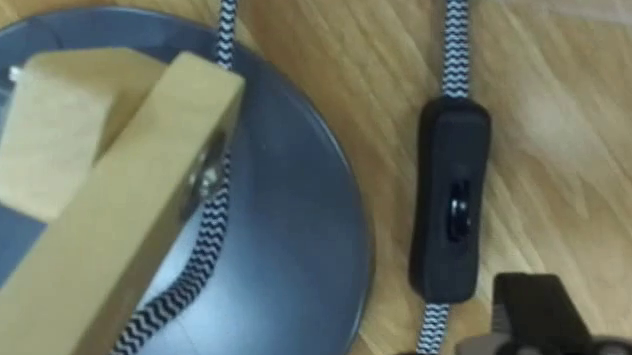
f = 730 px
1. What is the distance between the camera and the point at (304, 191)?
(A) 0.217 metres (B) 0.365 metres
(A)
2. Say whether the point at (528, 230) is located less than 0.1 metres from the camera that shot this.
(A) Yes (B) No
(B)
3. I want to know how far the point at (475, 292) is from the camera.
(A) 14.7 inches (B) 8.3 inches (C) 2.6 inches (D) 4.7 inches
(B)
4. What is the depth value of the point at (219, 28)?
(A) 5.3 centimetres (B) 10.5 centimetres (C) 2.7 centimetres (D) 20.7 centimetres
(D)
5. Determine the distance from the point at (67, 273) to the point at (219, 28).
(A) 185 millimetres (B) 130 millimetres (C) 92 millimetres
(C)
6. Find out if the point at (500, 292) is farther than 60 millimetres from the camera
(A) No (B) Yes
(B)
